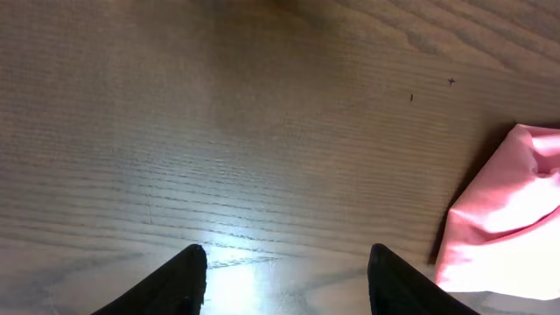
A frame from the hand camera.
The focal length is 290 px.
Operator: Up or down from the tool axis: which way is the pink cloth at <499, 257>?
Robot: down
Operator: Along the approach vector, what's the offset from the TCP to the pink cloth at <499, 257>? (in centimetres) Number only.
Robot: 11.8
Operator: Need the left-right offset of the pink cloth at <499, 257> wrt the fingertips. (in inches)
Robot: 7.7 to the right
